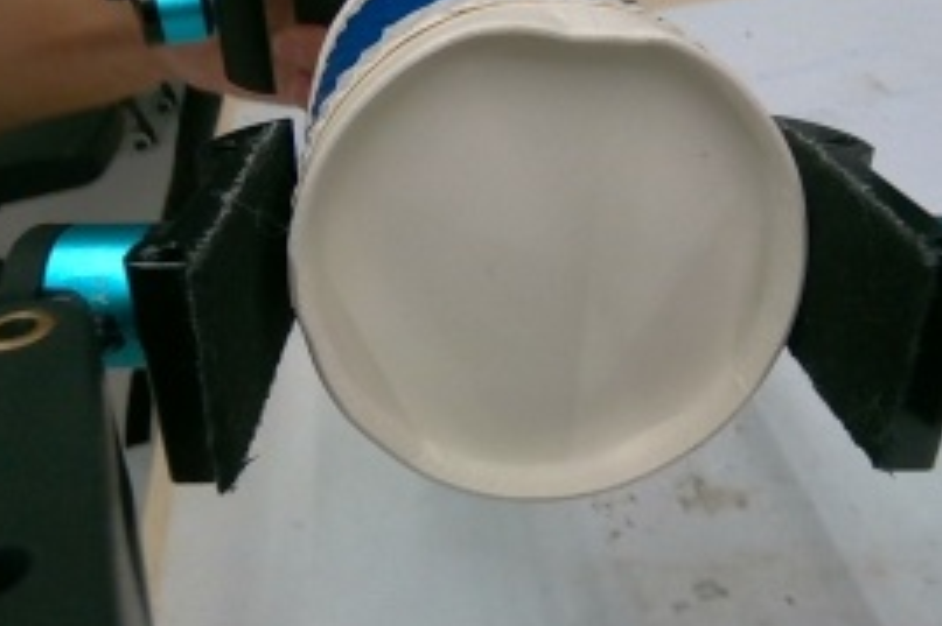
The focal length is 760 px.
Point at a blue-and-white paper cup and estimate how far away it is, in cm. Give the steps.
Position in the image: (551, 225)
Opposite edges: (390, 448), (660, 23)
Apparent size = √((660 − 390)² + (448 − 23)²) = 504 px
True size ≈ 5.8 cm
Depth = focal length × true size / apparent size = 760 × 5.8 / 504 = 8.7 cm
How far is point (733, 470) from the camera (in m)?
0.242
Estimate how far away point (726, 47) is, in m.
0.497
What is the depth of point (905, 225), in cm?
7.9
